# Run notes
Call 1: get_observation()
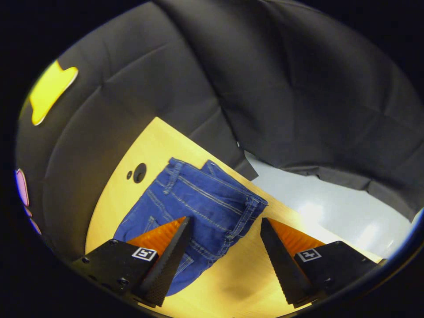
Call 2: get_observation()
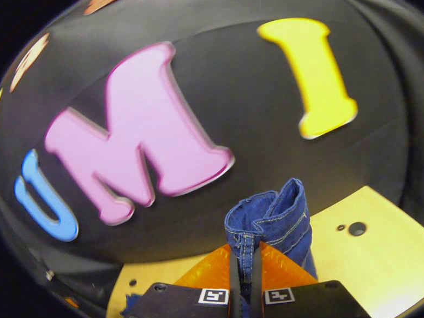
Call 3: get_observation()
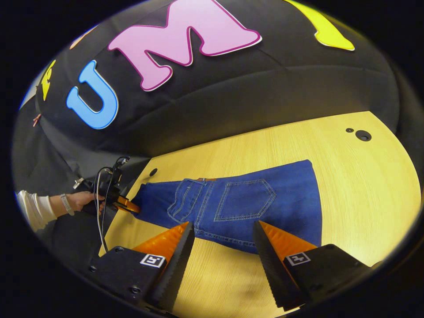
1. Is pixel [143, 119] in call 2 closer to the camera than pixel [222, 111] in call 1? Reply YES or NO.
YES.
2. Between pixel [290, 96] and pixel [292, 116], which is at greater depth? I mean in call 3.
pixel [292, 116]
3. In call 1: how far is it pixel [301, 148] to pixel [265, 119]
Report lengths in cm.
20.3
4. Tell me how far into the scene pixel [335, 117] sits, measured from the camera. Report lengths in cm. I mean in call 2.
28.8
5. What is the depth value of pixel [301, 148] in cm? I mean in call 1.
48.0
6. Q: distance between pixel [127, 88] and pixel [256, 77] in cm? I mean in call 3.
38.0
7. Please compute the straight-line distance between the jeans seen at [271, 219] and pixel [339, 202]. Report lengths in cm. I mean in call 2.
42.3
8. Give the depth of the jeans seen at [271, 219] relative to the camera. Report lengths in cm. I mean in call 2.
11.6
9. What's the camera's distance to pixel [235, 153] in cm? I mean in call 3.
42.4
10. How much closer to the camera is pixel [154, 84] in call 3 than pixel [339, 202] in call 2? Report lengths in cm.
5.7
